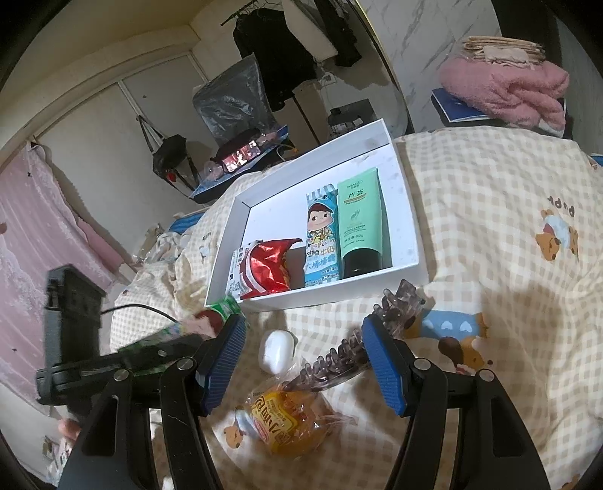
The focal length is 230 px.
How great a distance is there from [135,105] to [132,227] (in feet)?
3.086

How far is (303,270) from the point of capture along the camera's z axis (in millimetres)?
247

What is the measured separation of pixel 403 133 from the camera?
122.5 cm

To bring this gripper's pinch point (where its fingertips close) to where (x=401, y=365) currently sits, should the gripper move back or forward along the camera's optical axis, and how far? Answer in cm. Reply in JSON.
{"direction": "back", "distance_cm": 5.7}

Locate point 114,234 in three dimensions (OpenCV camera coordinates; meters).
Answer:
(-1.228, -0.153, 1.139)

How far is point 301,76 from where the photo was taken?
129.7 centimetres

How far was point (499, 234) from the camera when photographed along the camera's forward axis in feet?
0.478

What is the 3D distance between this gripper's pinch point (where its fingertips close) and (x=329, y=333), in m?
0.083

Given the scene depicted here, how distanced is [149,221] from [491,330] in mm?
1747

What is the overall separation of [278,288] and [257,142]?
2.762 feet

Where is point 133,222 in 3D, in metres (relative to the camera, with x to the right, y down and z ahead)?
(-1.148, -0.237, 1.247)

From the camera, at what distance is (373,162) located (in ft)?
0.837

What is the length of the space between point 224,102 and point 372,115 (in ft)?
3.337

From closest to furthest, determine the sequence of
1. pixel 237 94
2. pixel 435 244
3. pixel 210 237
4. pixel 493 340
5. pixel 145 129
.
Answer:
pixel 493 340
pixel 435 244
pixel 210 237
pixel 237 94
pixel 145 129

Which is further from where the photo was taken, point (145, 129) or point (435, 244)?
point (145, 129)

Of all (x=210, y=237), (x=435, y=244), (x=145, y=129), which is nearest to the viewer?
(x=435, y=244)

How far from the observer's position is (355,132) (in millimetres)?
249

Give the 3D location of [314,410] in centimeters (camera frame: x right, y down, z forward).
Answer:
(0.8, 11.4, 14.8)

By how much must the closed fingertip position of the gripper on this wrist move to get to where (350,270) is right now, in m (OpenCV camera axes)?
(0.035, -0.027, 0.046)

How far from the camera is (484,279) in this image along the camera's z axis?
0.130 meters

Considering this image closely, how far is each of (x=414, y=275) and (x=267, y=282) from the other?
0.136m

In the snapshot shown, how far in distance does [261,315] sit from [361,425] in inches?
6.80

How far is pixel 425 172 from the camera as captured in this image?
199 mm

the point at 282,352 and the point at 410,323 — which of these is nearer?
the point at 410,323

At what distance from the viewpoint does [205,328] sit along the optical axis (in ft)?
0.635

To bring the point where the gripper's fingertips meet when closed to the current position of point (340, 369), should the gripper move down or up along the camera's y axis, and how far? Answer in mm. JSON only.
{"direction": "down", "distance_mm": 44}

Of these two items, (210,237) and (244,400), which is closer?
(244,400)
